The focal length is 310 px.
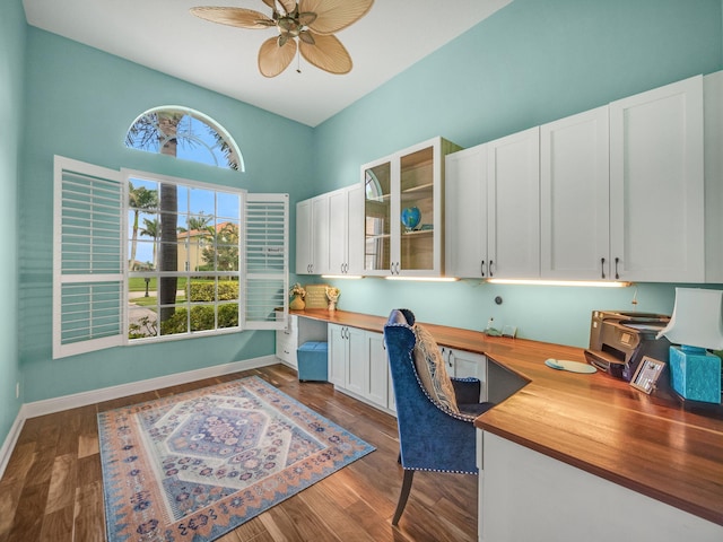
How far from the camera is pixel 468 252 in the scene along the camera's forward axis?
2.53 m

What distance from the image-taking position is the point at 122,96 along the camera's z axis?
3.37m

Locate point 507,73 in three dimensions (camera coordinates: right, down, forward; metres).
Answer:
(1.28, -1.73, 2.69)

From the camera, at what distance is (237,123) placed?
166 inches

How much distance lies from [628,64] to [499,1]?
4.08ft

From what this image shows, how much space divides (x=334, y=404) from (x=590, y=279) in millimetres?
2496

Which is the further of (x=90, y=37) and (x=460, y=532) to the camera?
(x=90, y=37)

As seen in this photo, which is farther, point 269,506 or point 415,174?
point 415,174

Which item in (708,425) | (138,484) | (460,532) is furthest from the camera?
(138,484)

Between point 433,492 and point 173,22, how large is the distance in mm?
4400

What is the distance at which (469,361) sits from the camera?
2.27 metres

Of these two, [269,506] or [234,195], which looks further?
[234,195]

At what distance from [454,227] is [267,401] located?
257 cm

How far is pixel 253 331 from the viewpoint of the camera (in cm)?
436

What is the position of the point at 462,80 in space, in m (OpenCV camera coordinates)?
(0.99, -1.86, 2.99)

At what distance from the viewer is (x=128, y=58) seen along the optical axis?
133 inches

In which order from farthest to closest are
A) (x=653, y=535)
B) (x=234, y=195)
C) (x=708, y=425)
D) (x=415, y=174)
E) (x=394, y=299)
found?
(x=234, y=195)
(x=394, y=299)
(x=415, y=174)
(x=708, y=425)
(x=653, y=535)

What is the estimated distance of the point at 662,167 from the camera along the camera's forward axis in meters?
1.68

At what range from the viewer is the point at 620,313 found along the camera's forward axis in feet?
6.02

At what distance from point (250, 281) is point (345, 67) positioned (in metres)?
2.91

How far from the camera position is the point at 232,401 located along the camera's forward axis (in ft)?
10.6

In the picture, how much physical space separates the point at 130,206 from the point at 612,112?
4.48m

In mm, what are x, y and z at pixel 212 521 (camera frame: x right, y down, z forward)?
(-828, 1394, 1707)
